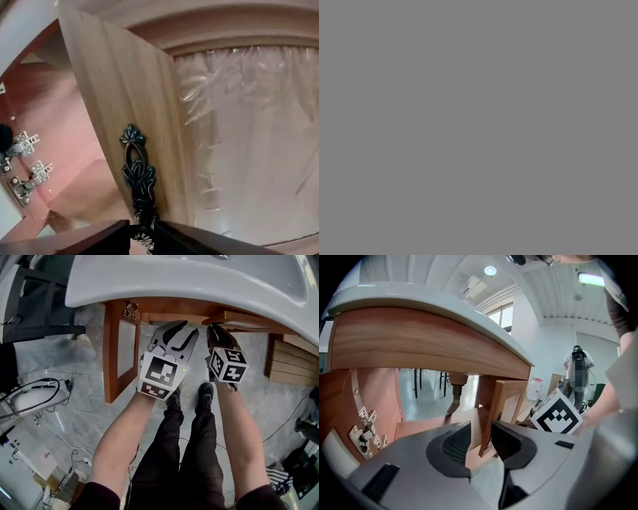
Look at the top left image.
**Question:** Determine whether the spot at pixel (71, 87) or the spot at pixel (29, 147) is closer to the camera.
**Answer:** the spot at pixel (29, 147)

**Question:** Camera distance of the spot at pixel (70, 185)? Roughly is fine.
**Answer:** 0.31 m

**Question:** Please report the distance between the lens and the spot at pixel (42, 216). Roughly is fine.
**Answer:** 0.21 m

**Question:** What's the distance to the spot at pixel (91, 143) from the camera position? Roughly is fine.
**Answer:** 0.44 m

